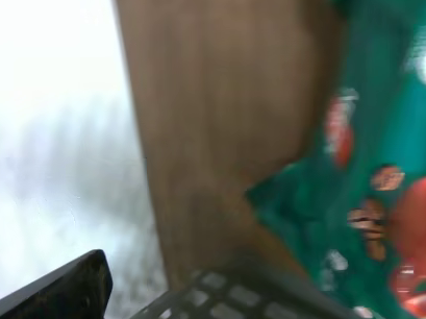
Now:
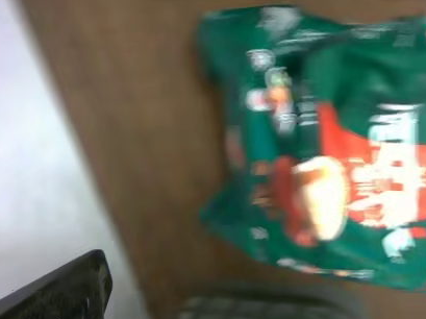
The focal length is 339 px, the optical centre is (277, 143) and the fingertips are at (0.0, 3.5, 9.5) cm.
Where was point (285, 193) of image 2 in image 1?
[420, 235]
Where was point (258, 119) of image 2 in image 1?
out of view
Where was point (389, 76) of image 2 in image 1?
out of view
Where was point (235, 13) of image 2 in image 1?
out of view
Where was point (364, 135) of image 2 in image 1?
out of view
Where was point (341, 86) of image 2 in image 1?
out of view
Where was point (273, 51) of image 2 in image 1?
out of view
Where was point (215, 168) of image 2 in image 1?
[295, 139]
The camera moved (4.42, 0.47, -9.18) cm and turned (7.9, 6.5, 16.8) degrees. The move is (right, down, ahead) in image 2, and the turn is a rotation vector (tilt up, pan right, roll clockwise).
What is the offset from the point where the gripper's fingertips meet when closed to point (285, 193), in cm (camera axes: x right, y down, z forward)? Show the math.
In image 1: (420, 235)
Lens distortion: small
Without the rotation = (420, 235) rotated by (-7.9, -6.5, -16.8) degrees = (408, 241)
Shift in x = 408 - 285 = 123 px
Pixels from centre = 408 - 277 = 131 px
Depth = (focal length × move right - pixels from centre × move ahead) / shift = (339 × 4.42 - 131 × (-9.18)) / 123 = (1498.38 - (-1202.58)) / 123 = 2700.96 / 123 = 22.0 cm
Right of the camera = (x - centre x) × depth / focal length = (285 - 277) × 22.0 / 339 = 0.5 cm
Down from the camera = (y - centre y) × depth / focal length = (193 - 143) × 22.0 / 339 = 3.2 cm
From the fingertips = (right, down, depth) - fingertips = (0.5, 3.2, 22.0) - (0.0, 3.5, 9.5) = (0.5, -0.3, 12.5) cm
If I closed now, would that point be between the fingertips? no
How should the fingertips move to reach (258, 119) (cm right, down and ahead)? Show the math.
In image 1: out of view, so can't triangulate
Estimated depth ≈ 21.2 cm
Right of the camera = (x - centre x) × depth / focal length = (258 - 277) × 21.2 / 339 = -1.2 cm
Down from the camera = (y - centre y) × depth / focal length = (119 - 143) × 21.2 / 339 = -1.5 cm
From the fingertips = (right, down, depth) - fingertips = (-1.2, -1.5, 21.2) - (0.0, 3.5, 9.5) = (-1.2, -5.0, 11.7) cm
If I closed now, would that point be between the fingertips? no
